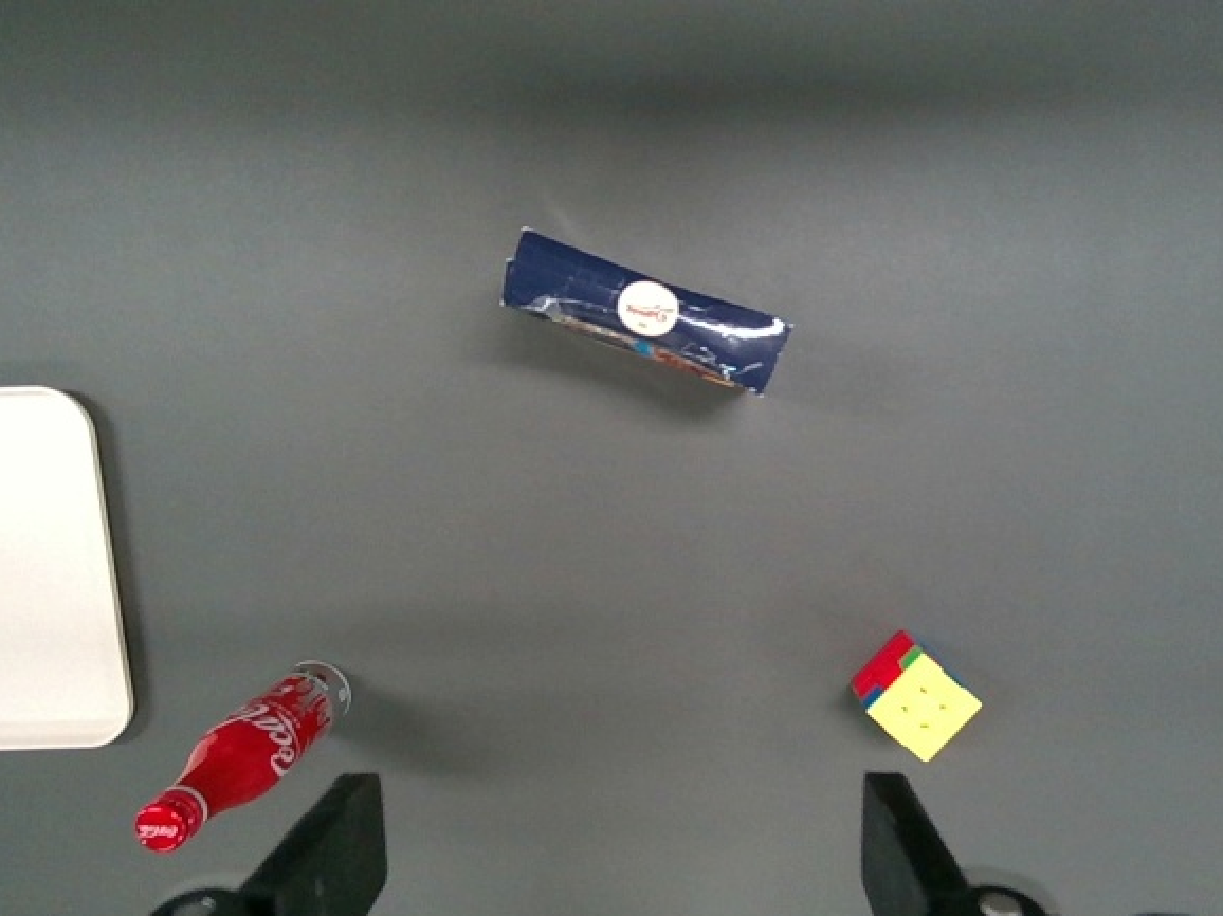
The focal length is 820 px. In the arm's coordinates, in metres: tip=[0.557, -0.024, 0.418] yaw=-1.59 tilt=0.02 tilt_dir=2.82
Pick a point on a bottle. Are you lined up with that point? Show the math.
Bottle: at (244, 756)
Spot straight below the gripper: (658, 495)
Error right in the image ≈ -0.248 m
Error up in the image ≈ -0.135 m
Image right, in the arm's axes = (cos(yaw), sin(yaw)) = (cos(-1.59), sin(-1.59)) = (-0.019, -1.000)
Image up, in the arm's axes = (-sin(yaw), cos(yaw)) = (1.000, -0.019)
Move = error right * image right + error up * image up = -0.248 * (-0.019, -1.000) + (-0.135) * (1.000, -0.019) = (-0.130, 0.251) m
New position = tip + move = (0.557, -0.024) + (-0.130, 0.251) = (0.427, 0.227) m
Length of the move = sqrt((-0.130)^2 + 0.251^2) = 0.283 m
Lined up (within 0.02 m)? 0.283 >= 0.02, so no
